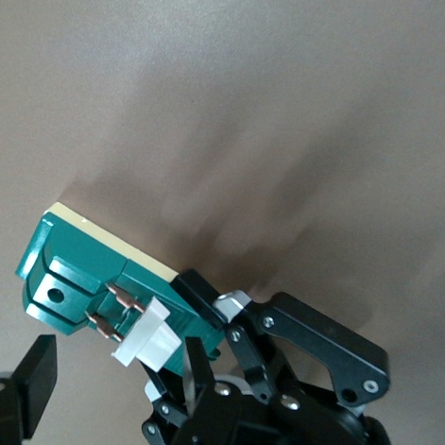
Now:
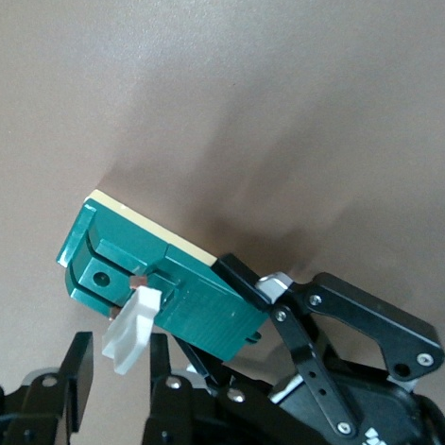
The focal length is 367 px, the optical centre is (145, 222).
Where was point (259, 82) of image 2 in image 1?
[219, 99]
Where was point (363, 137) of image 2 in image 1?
[323, 157]
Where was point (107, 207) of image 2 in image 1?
[66, 221]
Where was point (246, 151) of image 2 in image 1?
[206, 168]
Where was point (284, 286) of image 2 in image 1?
[240, 306]
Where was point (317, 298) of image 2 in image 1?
[270, 320]
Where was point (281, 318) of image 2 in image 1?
[235, 338]
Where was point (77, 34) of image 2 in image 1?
[36, 45]
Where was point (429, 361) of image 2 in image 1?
[374, 388]
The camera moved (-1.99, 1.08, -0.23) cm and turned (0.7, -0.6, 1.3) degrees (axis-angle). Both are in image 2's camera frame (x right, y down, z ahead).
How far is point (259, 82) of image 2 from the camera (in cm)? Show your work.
Same point in image 1: (219, 99)
Lens distortion: small
Corrected for the turn = (219, 99) rotated by (-0.7, 0.6, -1.3) degrees = (220, 102)
Parallax in x = 220 - 259 = -39 px
Pixels from centre = 220 - 145 = 75 px
Depth = (focal length · move right - pixels from centre · move ahead) / parallax = (367 · (-1.99) - 75 · (-0.23)) / (-39) = (-730.33 - (-17.25)) / (-39) = -713.08 / (-39) = 18.3 cm
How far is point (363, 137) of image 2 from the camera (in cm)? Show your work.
Same point in image 1: (323, 157)
Lens distortion: small
Corrected for the turn = (323, 157) rotated by (-0.7, 0.6, -1.3) degrees = (326, 157)
Parallax in x = 326 - 363 = -37 px
Pixels from centre = 326 - 145 = 181 px
Depth = (focal length · move right - pixels from centre · move ahead) / parallax = (367 · (-1.99) - 181 · (-0.23)) / (-37) = (-730.33 - (-41.63)) / (-37) = -688.7 / (-37) = 18.6 cm
